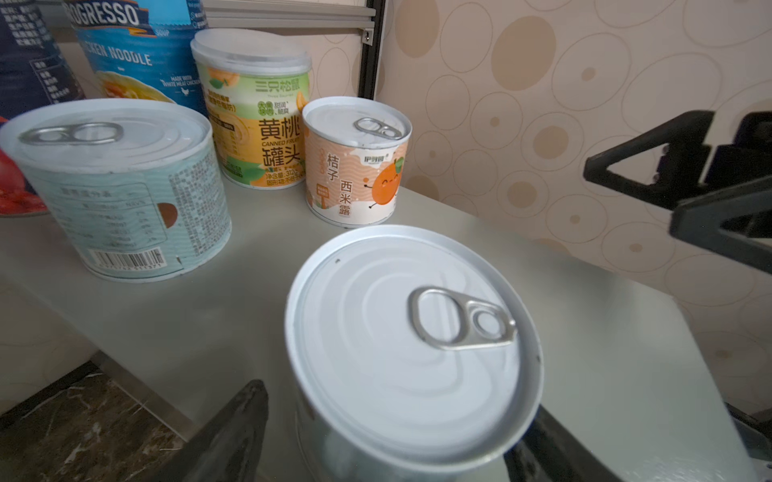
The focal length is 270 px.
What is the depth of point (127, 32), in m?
0.175
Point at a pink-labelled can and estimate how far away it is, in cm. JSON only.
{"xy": [358, 131], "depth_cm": 17.3}
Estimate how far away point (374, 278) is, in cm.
8.8
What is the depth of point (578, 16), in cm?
42.4
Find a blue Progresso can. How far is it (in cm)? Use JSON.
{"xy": [135, 35], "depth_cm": 17.7}
